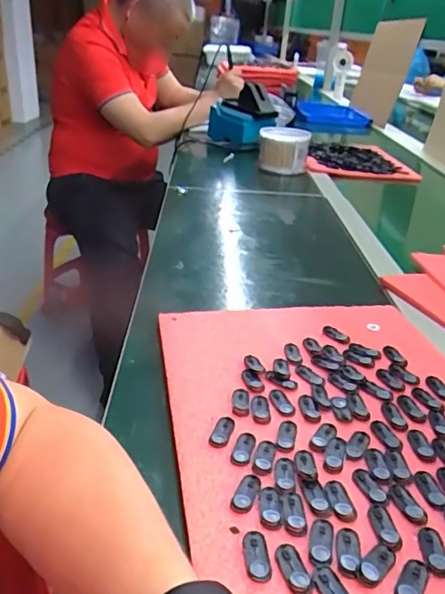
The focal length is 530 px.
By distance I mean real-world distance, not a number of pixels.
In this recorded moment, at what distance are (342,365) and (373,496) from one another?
0.151 m

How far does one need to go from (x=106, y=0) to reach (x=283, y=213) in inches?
41.22

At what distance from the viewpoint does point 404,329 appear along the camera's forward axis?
1.816 ft

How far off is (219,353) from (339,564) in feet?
0.744

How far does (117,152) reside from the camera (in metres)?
1.587

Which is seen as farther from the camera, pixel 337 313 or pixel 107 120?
pixel 107 120

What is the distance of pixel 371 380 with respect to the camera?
18.36 inches

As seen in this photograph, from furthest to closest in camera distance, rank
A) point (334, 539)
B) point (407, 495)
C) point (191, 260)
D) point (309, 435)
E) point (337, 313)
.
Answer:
1. point (191, 260)
2. point (337, 313)
3. point (309, 435)
4. point (407, 495)
5. point (334, 539)

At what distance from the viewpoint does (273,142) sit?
46.03 inches

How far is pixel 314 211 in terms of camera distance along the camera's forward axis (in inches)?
37.00

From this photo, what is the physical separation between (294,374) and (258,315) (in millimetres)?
110

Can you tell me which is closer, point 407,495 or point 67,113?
point 407,495

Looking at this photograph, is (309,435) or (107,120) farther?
(107,120)

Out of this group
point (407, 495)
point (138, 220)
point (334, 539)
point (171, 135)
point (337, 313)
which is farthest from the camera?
point (138, 220)

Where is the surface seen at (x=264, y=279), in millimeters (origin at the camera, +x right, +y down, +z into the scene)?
(54, -23, 668)

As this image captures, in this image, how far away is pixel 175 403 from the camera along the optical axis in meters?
0.424

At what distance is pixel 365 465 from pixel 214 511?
0.116 meters

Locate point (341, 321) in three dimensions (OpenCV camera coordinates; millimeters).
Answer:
(125, 26, 552)

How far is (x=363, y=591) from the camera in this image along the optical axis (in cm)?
28.5

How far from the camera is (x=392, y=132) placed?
5.777 feet

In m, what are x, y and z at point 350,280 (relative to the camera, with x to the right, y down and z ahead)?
(0.164, -0.021, 0.670)

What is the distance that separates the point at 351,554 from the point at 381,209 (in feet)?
3.125

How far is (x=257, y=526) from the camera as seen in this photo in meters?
0.321
